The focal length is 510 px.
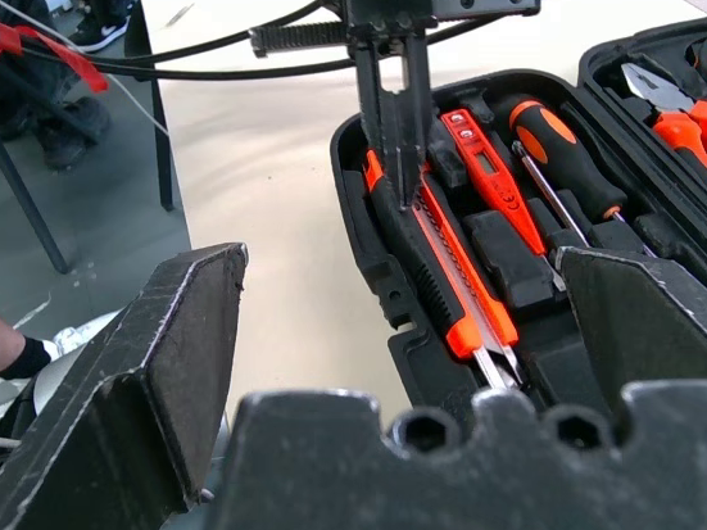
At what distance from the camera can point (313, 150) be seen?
0.31 metres

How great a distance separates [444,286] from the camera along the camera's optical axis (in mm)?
208

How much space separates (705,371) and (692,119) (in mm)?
240

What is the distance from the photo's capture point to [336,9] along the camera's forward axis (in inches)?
8.22

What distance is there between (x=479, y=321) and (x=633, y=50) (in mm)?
201

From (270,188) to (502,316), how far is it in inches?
6.11

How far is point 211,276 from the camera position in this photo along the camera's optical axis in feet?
0.27

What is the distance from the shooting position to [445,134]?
264 millimetres

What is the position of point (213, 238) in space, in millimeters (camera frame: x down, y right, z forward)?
(-15, -75, 277)

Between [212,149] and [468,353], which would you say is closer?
[468,353]

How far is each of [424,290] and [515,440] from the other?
16.7 cm

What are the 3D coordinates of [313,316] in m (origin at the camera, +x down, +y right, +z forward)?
(0.024, -0.018, 0.241)

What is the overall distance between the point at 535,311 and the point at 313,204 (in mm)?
133

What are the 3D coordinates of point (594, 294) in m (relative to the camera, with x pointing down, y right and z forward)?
(0.005, 0.043, 0.089)

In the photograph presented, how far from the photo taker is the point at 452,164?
0.829ft

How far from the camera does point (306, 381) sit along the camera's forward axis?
0.22m

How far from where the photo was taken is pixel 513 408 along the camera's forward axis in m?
0.05

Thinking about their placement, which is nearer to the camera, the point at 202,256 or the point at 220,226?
the point at 202,256

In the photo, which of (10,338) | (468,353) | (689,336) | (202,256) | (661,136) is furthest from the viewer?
(10,338)

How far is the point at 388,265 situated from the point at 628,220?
4.42 inches

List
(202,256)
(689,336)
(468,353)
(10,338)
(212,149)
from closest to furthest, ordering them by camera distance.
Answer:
(689,336), (202,256), (468,353), (212,149), (10,338)

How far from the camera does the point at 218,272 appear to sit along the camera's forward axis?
87mm

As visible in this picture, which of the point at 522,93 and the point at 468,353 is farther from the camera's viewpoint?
the point at 522,93
